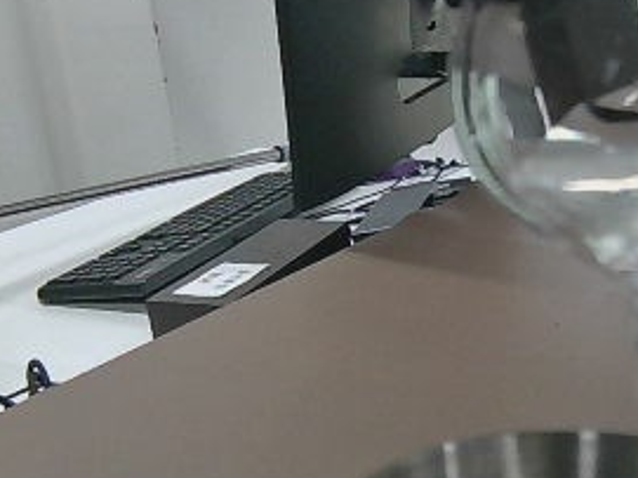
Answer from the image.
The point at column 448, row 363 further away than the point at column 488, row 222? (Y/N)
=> N
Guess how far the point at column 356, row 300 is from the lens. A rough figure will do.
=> 785 millimeters
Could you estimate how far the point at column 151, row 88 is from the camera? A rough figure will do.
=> 2413 millimeters
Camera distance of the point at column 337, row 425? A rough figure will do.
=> 602 millimeters
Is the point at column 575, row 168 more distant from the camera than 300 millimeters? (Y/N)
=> N
